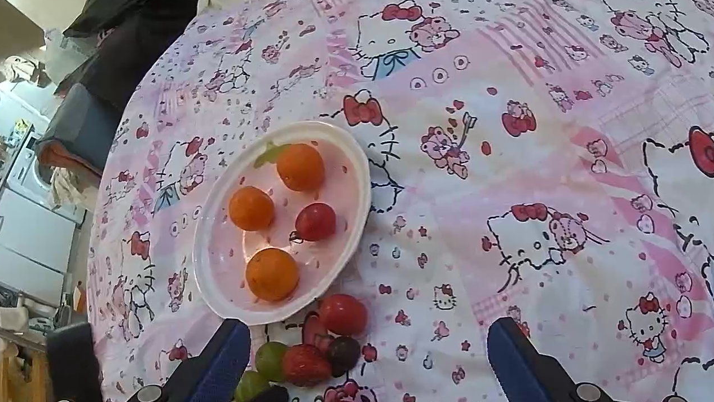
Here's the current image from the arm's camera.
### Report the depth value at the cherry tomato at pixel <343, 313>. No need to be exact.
From where the picture was taken, the cherry tomato at pixel <343, 313> is about 0.23 meters away.

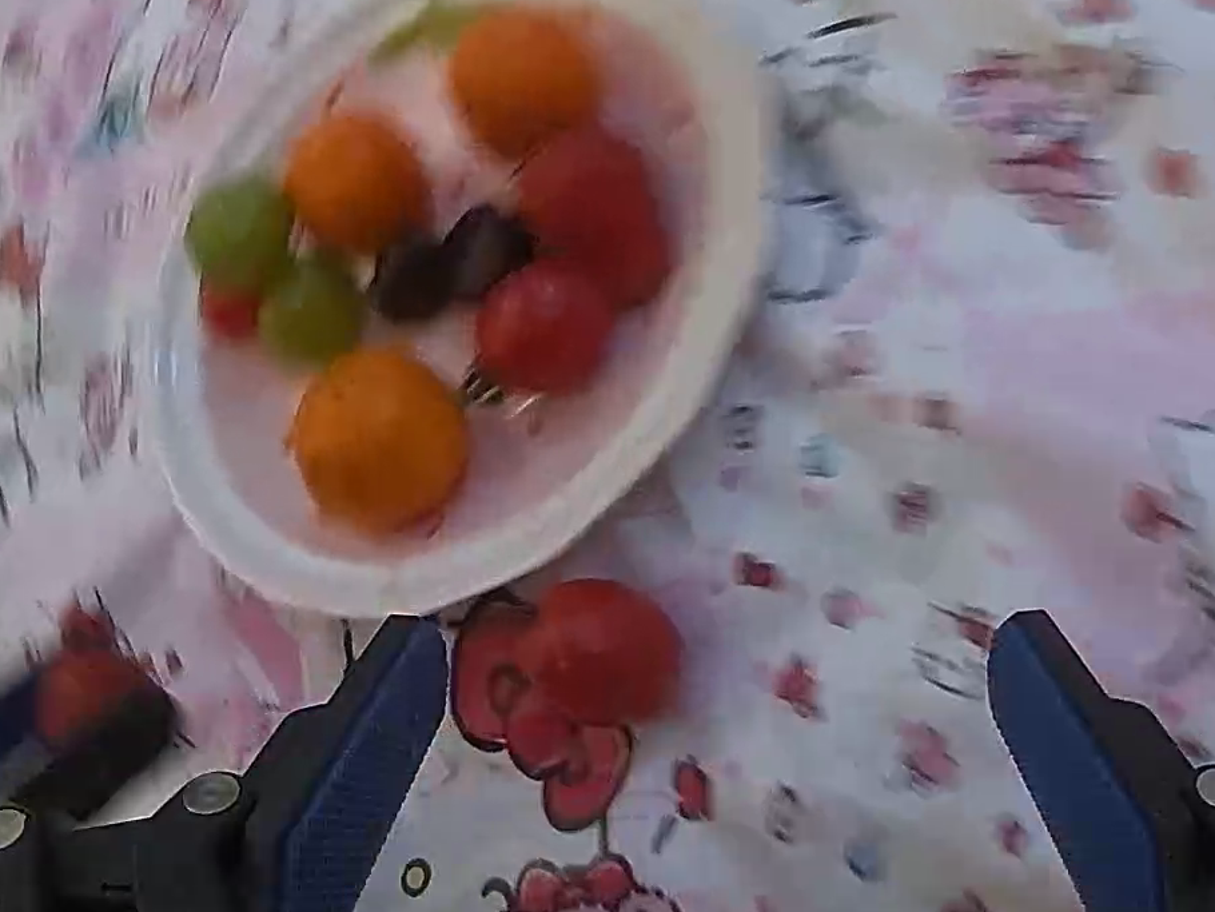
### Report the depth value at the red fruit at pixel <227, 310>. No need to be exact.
From where the picture was taken, the red fruit at pixel <227, 310> is about 0.21 meters away.

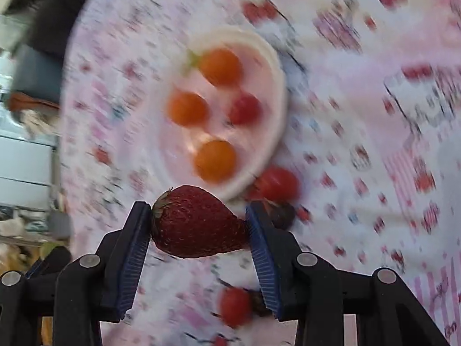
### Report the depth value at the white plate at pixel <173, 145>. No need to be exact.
From where the picture was taken, the white plate at pixel <173, 145> is about 0.35 meters away.

